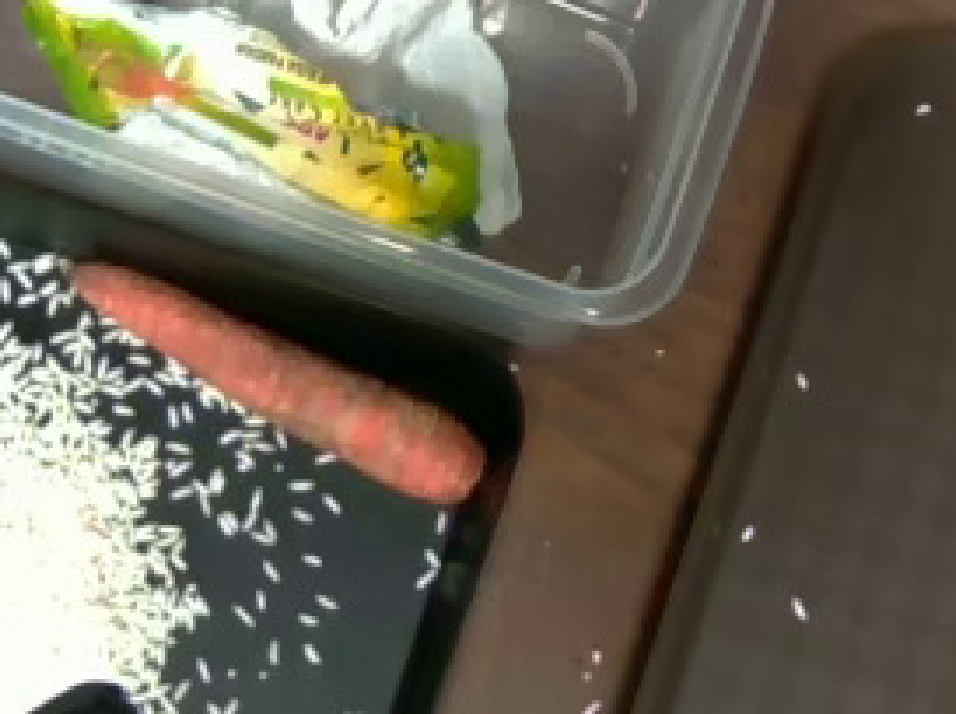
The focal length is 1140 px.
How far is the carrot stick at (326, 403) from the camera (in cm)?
32.8
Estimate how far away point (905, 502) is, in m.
0.362
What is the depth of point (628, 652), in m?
0.341
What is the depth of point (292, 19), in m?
0.327
